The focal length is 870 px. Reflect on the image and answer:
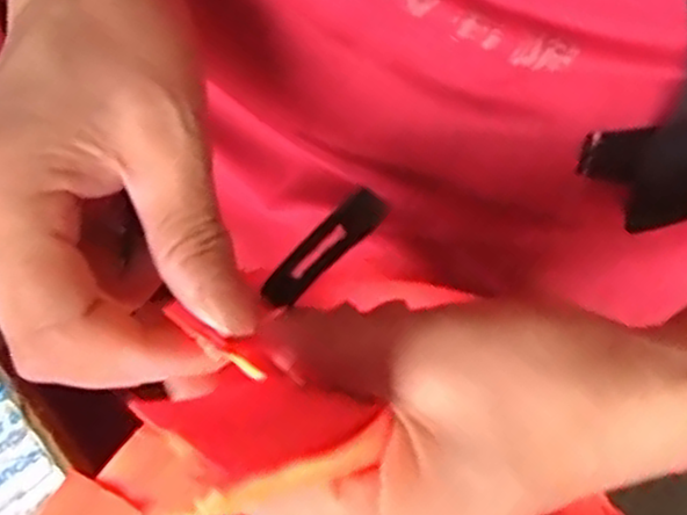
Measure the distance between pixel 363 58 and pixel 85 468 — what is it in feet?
0.58

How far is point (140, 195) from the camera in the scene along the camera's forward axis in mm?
236

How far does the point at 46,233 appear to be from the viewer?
222 mm

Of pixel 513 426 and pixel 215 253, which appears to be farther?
pixel 215 253

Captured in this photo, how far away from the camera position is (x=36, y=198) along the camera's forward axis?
0.22 metres

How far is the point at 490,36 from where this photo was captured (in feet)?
0.85

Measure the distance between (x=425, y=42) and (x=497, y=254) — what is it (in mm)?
101

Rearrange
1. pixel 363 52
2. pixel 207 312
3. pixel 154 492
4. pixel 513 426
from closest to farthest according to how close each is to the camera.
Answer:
pixel 513 426, pixel 207 312, pixel 363 52, pixel 154 492

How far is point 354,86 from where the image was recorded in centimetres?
28.6

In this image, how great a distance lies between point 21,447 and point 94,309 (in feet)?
0.40

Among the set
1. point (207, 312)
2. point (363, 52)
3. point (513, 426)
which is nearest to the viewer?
point (513, 426)

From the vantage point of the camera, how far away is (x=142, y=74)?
0.23 meters

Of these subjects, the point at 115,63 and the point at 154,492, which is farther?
the point at 154,492

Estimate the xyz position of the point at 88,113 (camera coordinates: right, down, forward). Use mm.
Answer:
(-67, -38, 226)

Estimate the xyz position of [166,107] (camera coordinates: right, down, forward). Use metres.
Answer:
(-0.048, -0.040, 0.232)

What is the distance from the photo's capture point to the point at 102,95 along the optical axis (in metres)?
0.23

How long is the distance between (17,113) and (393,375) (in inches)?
4.70

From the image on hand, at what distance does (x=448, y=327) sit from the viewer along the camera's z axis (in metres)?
0.23

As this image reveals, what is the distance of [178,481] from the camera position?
0.31m

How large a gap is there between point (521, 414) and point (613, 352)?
0.03 metres

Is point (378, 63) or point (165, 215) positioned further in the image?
point (378, 63)

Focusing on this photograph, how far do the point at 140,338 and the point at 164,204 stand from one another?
1.44 inches

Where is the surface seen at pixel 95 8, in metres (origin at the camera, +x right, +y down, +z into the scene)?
(-0.066, -0.067, 0.231)
